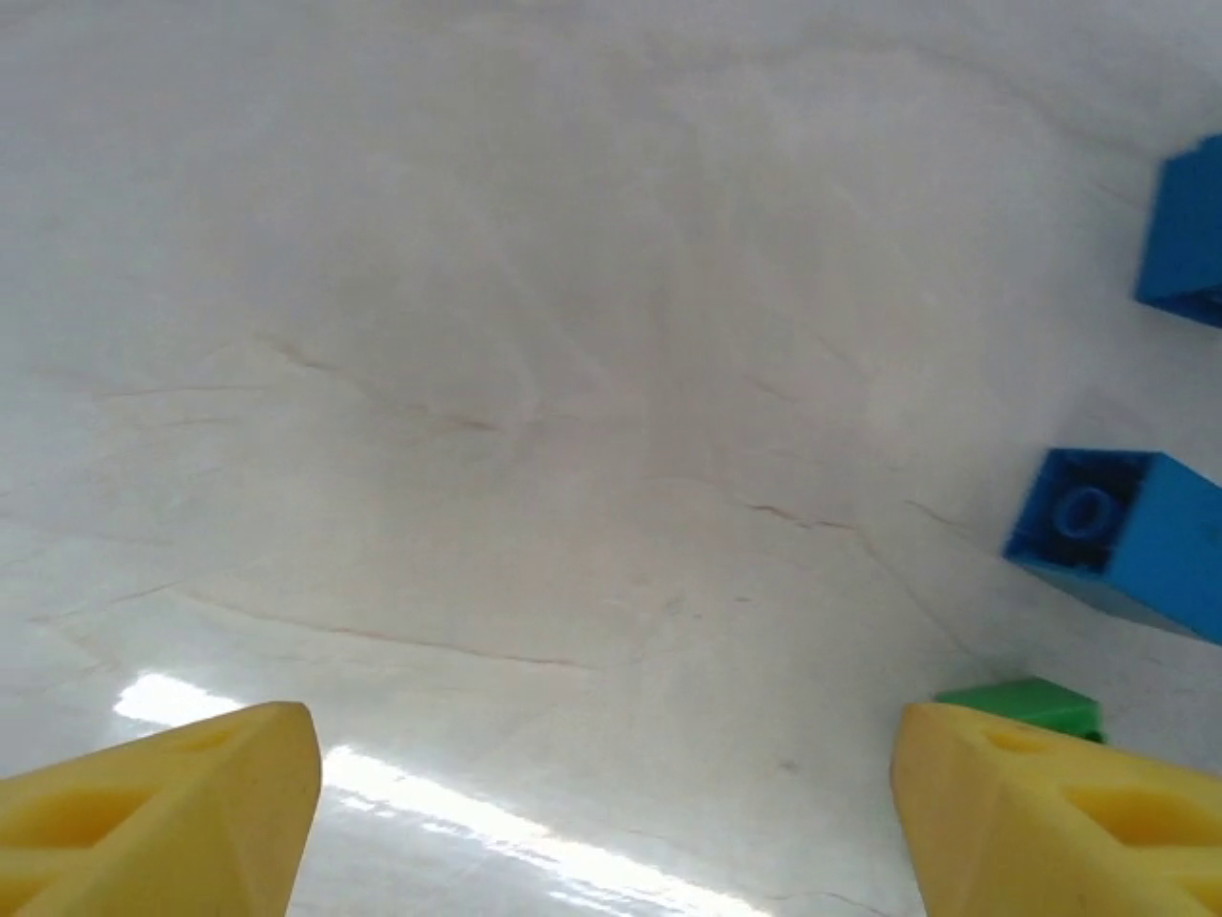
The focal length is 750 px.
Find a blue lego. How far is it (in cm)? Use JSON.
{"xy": [1180, 266], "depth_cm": 18.6}
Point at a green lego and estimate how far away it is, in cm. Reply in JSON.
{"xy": [1037, 702], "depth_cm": 18.3}
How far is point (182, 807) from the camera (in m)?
0.065
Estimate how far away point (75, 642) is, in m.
0.147
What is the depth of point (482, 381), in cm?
16.2
